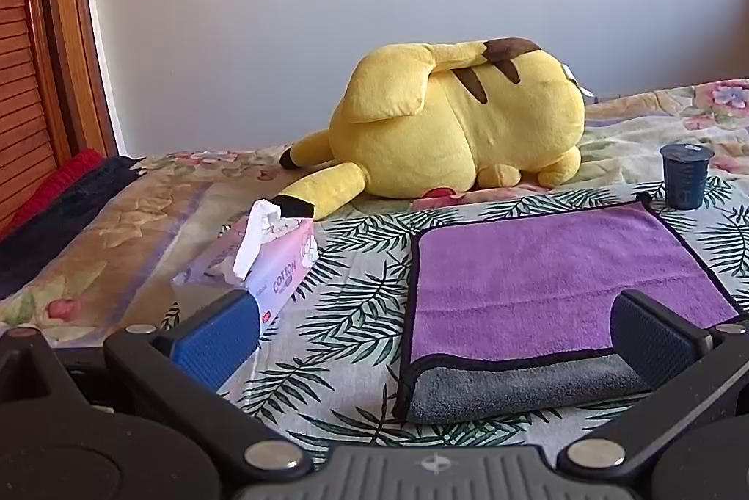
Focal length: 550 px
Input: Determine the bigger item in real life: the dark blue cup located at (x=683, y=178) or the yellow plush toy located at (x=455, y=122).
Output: The yellow plush toy
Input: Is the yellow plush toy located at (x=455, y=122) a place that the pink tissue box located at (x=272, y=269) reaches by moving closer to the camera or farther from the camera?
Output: Farther
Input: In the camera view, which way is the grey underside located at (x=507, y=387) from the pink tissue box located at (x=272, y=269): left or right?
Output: Right
